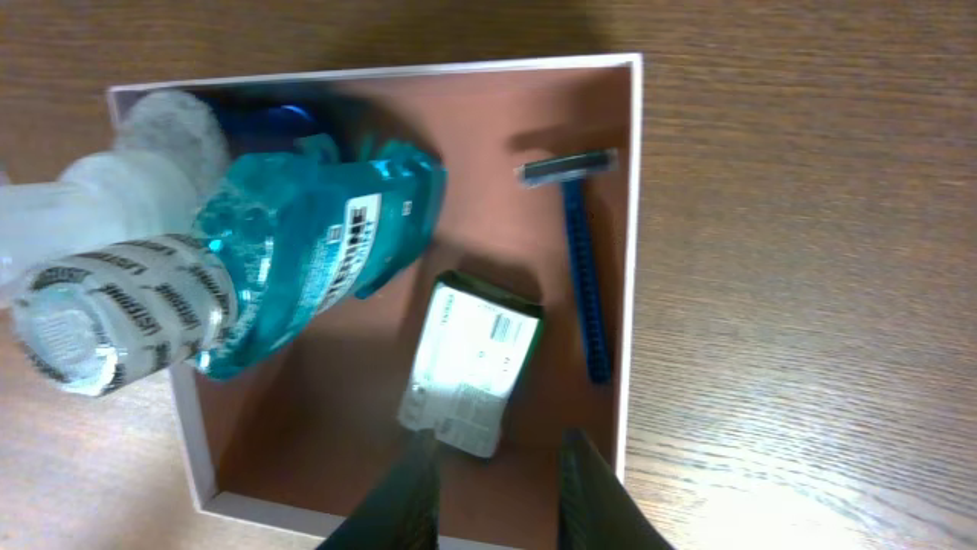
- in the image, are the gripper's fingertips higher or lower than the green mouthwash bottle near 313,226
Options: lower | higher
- lower
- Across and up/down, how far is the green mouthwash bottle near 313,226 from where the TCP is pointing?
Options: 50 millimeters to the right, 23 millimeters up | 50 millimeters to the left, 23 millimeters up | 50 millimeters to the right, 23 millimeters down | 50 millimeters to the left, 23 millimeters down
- 50 millimeters to the left, 23 millimeters up
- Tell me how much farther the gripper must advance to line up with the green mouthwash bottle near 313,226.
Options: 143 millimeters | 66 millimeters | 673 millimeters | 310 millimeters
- 66 millimeters
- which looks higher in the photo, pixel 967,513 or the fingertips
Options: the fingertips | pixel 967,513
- the fingertips
